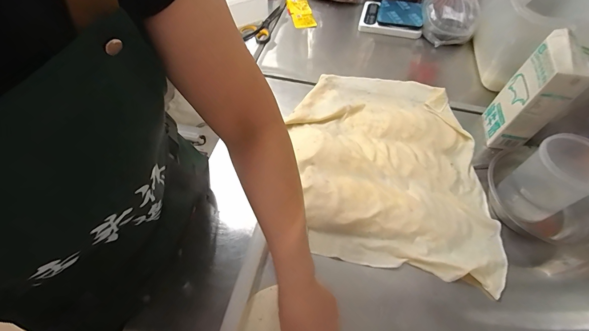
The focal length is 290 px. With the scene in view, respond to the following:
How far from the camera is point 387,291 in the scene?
0.46 m

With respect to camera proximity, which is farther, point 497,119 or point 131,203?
point 497,119

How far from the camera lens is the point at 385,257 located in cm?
47.9

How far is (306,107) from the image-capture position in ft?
2.16

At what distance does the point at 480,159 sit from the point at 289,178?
486mm

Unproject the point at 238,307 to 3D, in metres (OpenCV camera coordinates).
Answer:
(-0.084, 0.212, 0.430)

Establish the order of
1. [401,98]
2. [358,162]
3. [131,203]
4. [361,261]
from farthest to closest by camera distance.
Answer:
[401,98]
[358,162]
[361,261]
[131,203]

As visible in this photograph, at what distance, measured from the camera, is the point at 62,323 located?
386 millimetres

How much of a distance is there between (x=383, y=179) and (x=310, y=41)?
2.329ft

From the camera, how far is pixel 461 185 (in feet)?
1.84

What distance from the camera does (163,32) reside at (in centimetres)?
24.3

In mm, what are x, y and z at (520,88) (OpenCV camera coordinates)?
(422, -144, 536)

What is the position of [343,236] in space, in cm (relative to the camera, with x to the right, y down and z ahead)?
(8.5, 12.3, 50.2)

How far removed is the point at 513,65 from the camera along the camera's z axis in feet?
2.05

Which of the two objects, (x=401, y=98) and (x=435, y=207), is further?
(x=401, y=98)

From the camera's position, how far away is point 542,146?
1.471 ft

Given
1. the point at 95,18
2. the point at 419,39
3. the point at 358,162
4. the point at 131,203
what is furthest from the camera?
the point at 419,39

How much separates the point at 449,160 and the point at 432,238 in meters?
0.18

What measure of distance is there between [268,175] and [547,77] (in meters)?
0.49

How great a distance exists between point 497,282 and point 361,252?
214 mm

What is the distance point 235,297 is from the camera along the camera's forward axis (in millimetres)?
430

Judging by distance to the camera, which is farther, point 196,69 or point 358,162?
point 358,162

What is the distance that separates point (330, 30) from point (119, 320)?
95.8 centimetres
